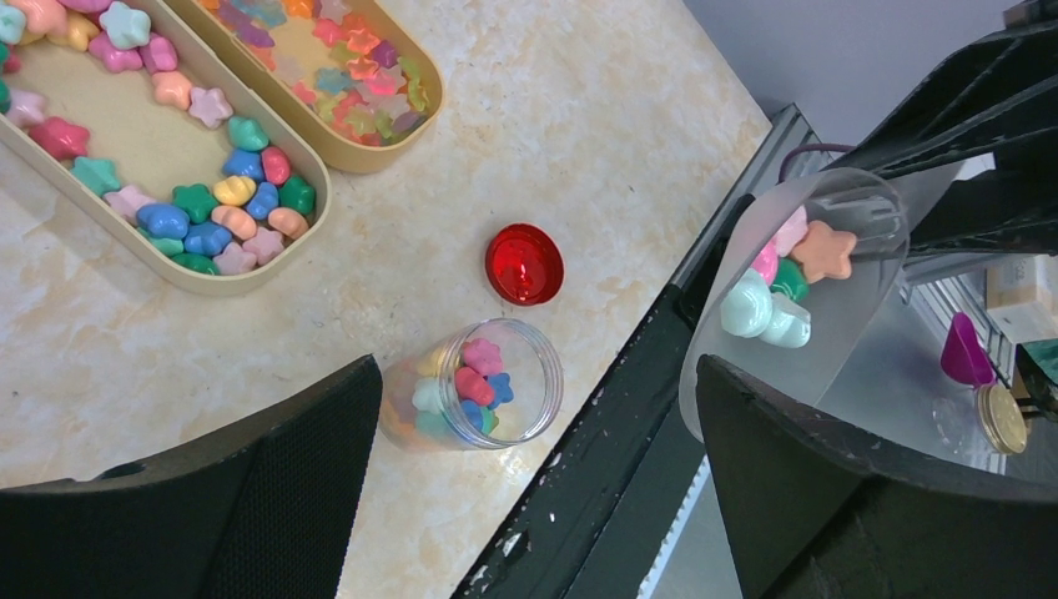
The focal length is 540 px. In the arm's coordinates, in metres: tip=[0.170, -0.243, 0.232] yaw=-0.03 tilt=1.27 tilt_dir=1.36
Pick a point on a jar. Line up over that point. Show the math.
Jar: at (431, 421)
Spot straight below the gripper: (356, 438)
Offset right in the picture ≈ 0.021 m
Offset up in the picture ≈ 0.004 m
Picture right, in the arm's axes = (cos(yaw), sin(yaw)) = (cos(-0.03), sin(-0.03)) = (1.000, -0.030)
Picture up, in the arm's axes = (-sin(yaw), cos(yaw)) = (0.030, 1.000)
Move = offset right * picture right + offset up * picture up = 0.021 * (1.000, -0.030) + 0.004 * (0.030, 1.000) = (0.021, 0.003) m
Goal = tip + move = (0.170, -0.243) + (0.021, 0.003) = (0.191, -0.240) m
Length of the move = sqrt(0.021^2 + 0.003^2) = 0.021 m
Lined up before the move (within 0.02 m)? 0.021 >= 0.02, so no
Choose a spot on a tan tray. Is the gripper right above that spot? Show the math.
Tan tray: at (166, 152)
Spot straight below the gripper: (356, 438)
Offset right in the picture ≈ -0.129 m
Offset up in the picture ≈ 0.151 m
Picture right, in the arm's axes = (cos(yaw), sin(yaw)) = (cos(-0.03), sin(-0.03)) = (1.000, -0.030)
Picture up, in the arm's axes = (-sin(yaw), cos(yaw)) = (0.030, 1.000)
Move = offset right * picture right + offset up * picture up = -0.129 * (1.000, -0.030) + 0.151 * (0.030, 1.000) = (-0.124, 0.155) m
Goal = tip + move = (0.170, -0.243) + (-0.124, 0.155) = (0.046, -0.088) m
Length of the move = sqrt((-0.124)^2 + 0.155^2) = 0.198 m
Lined up (within 0.02 m)? 0.198 >= 0.02, so no
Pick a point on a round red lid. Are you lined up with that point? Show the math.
Round red lid: at (523, 258)
Spot straight below the gripper: (356, 438)
Offset right in the picture ≈ 0.110 m
Offset up in the picture ≈ 0.142 m
Picture right, in the arm's axes = (cos(yaw), sin(yaw)) = (cos(-0.03), sin(-0.03)) = (1.000, -0.030)
Picture up, in the arm's axes = (-sin(yaw), cos(yaw)) = (0.030, 1.000)
Move = offset right * picture right + offset up * picture up = 0.110 * (1.000, -0.030) + 0.142 * (0.030, 1.000) = (0.114, 0.139) m
Goal = tip + move = (0.170, -0.243) + (0.114, 0.139) = (0.284, -0.104) m
Length of the move = sqrt(0.114^2 + 0.139^2) = 0.180 m
Lined up (within 0.02 m)? 0.180 >= 0.02, so no
